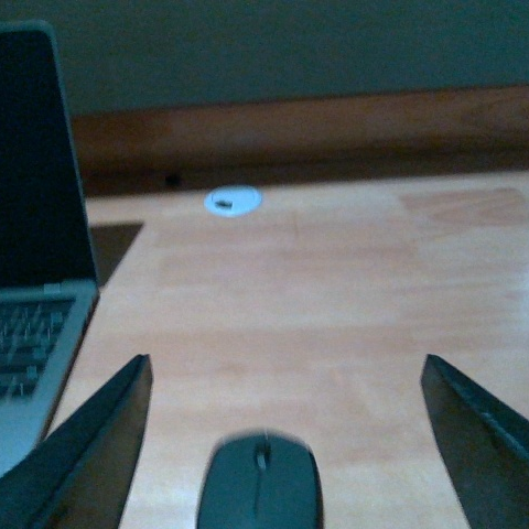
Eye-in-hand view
[request] Is the mouse at (261,479) higher or lower than the gripper's aim point in the wrist camera, and by what distance?
A) 13.1 centimetres down
B) 13.1 centimetres up
[reply] A
[request] Forward distance along the tool axis, fingertips to the mouse at (261,479)?
A) 3.4 centimetres
B) 1.9 centimetres
C) 6.1 centimetres
[reply] C
